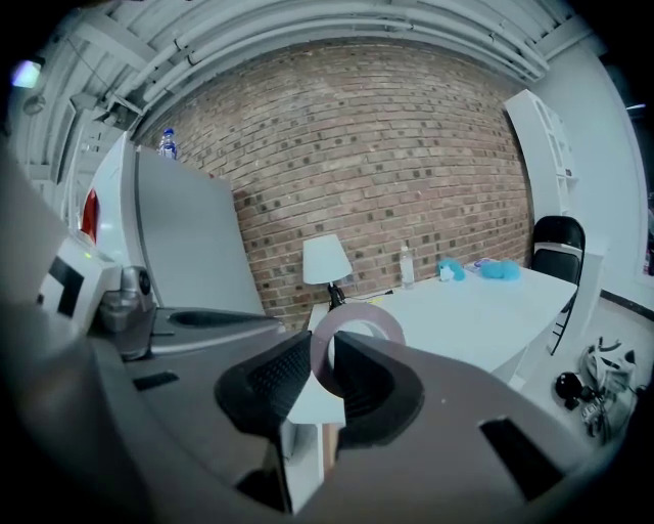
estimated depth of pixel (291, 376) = 8cm
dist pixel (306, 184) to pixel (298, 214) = 15cm
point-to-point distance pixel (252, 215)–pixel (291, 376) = 84cm
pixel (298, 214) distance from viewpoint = 76cm
